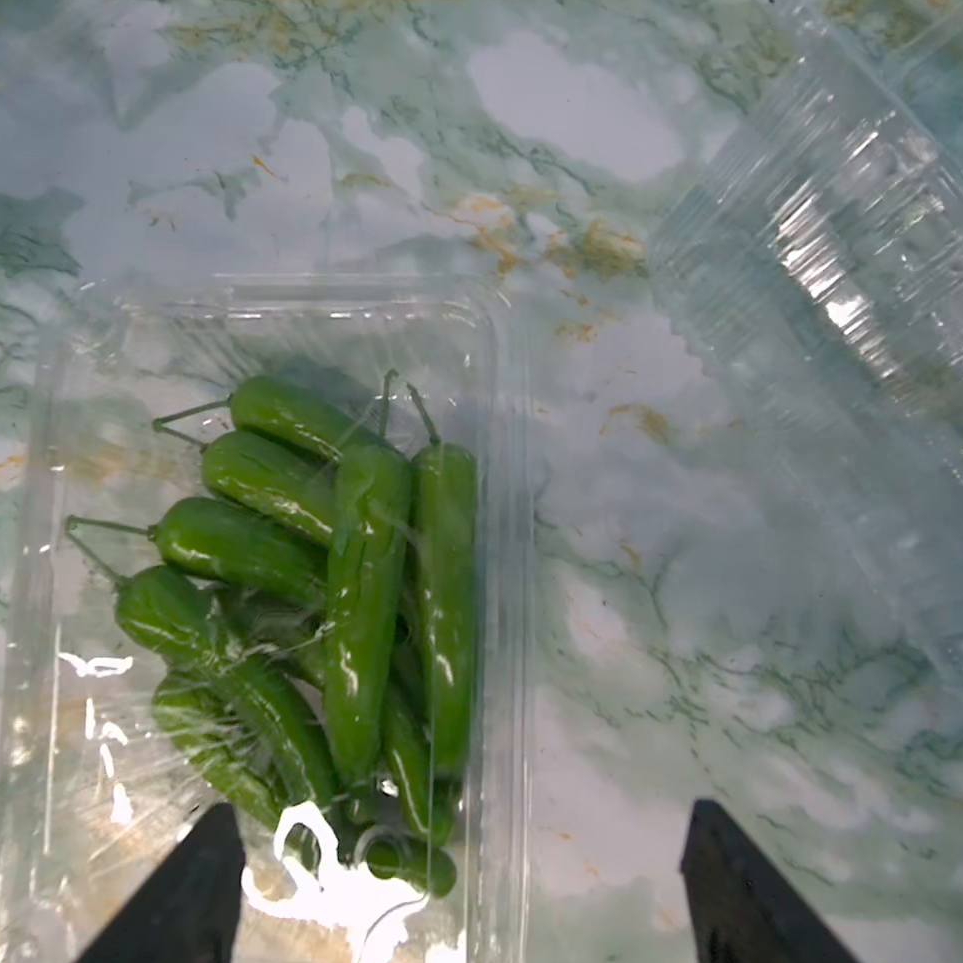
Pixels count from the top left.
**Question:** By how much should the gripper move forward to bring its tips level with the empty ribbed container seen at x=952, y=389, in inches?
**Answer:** ~6 inches

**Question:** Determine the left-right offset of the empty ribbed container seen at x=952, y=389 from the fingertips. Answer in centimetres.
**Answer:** right by 17 centimetres

